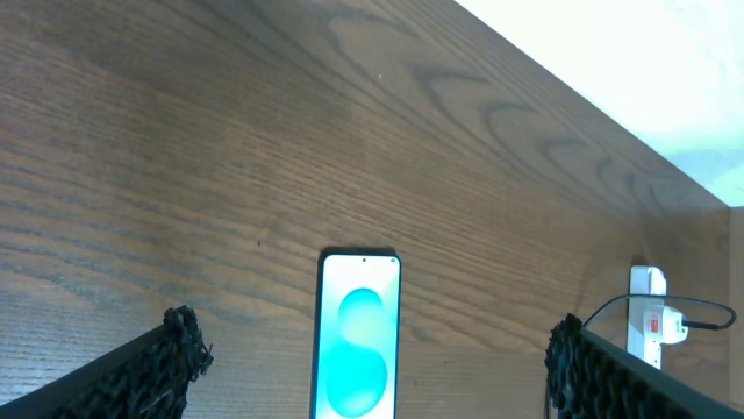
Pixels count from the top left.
gripper to the phone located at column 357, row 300: go left or go right?
A) left
B) right
A) left
Question for the scene: gripper goes 130 millimetres ahead in its facing direction — is the phone still beyond it?
A) Yes
B) No
A) Yes
